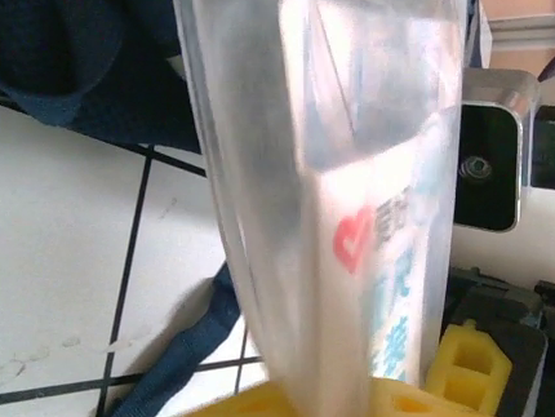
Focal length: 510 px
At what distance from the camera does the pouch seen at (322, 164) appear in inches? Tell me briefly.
3.2 inches, roughly.
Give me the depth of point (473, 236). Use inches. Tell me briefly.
It's 6.6 inches away.
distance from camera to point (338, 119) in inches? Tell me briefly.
Close to 3.2 inches.
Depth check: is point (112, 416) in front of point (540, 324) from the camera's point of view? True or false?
false
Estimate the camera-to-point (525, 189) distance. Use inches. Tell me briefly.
Close to 5.7 inches.
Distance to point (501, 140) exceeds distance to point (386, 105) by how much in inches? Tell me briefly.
About 1.7 inches.
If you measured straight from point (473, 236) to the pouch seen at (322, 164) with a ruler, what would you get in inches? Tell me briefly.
About 4.2 inches apart.
